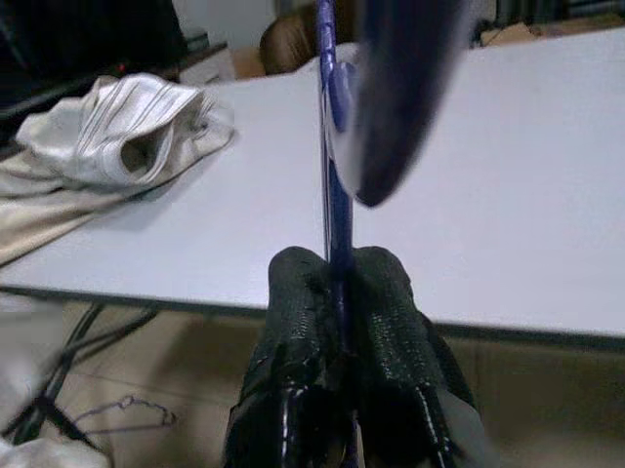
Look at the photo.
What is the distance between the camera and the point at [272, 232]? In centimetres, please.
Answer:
35.1
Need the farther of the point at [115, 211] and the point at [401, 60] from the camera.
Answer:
point at [115, 211]
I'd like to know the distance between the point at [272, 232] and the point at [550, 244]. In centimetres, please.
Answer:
21.5
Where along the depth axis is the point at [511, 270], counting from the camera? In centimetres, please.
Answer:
26.5
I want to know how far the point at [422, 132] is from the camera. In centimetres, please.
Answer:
7.6
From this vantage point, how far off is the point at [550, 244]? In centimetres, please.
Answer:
27.9
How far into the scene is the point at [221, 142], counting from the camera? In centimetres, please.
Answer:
54.5
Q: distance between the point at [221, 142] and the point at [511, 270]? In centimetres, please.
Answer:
40.8
